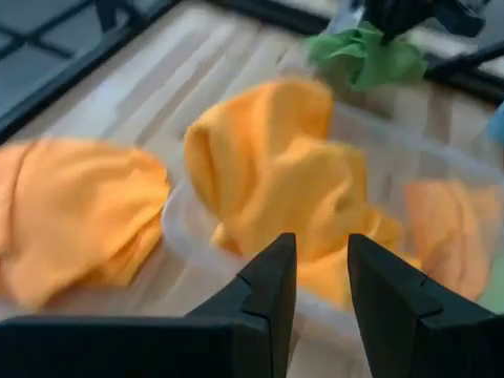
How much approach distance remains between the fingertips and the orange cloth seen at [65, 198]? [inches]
8.5
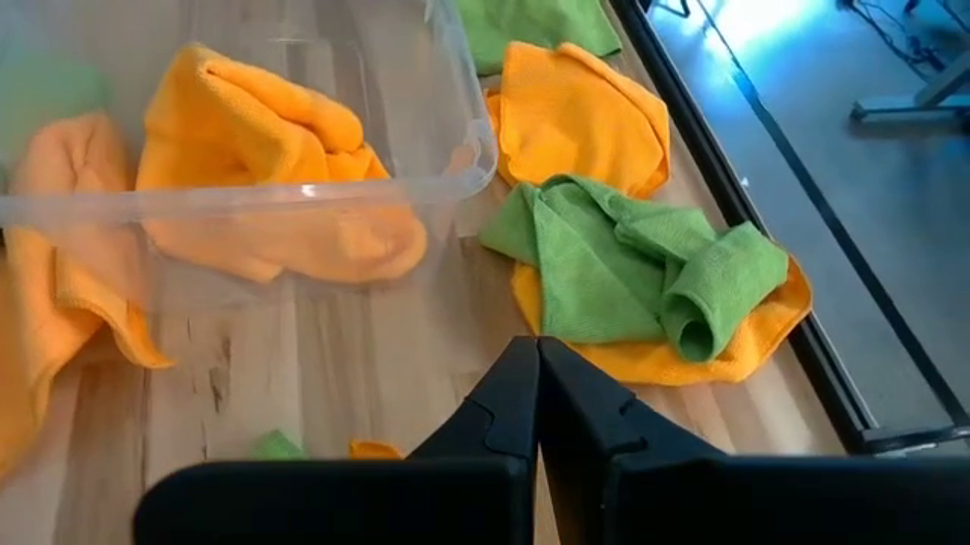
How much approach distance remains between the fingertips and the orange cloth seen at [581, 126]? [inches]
15.4
